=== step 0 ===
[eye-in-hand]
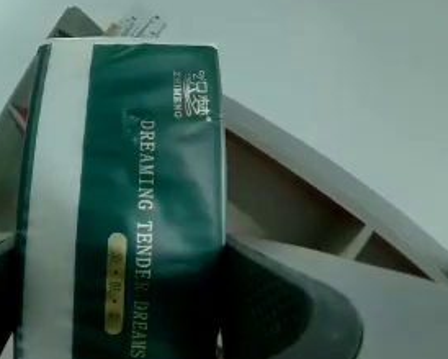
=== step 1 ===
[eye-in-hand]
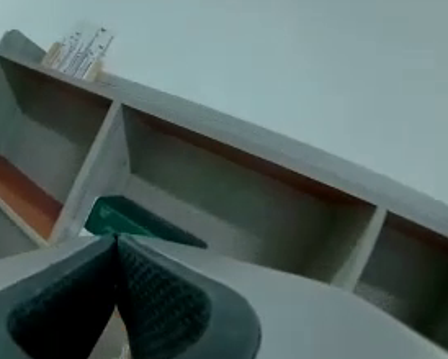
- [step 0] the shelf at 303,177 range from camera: 33 cm
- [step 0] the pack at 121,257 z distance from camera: 9 cm
